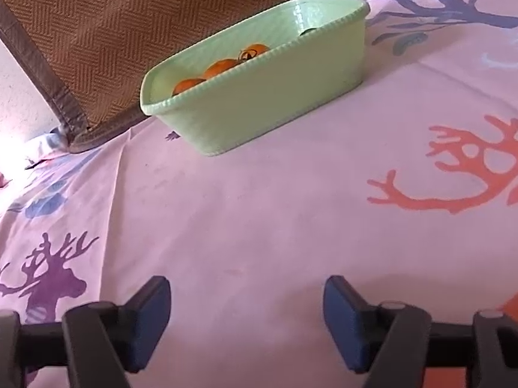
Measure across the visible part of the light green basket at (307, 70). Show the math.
Real span: about 14.7 cm
Edges: (162, 120), (363, 23)
Span in pixels = sqrt((363 - 162)^2 + (120 - 23)^2) = 223 px
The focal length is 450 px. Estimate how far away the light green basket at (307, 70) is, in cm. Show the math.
Distance from the camera = focal length * real span / span in pixels = 450 * 14.7 / 223 = 29.7 cm
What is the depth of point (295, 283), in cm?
18.4
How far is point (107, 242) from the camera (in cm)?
27.3
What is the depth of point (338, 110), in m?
0.289
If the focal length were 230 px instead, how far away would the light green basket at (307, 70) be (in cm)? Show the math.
Distance from the camera = focal length * real span / span in pixels = 230 * 14.7 / 223 = 15.2 cm
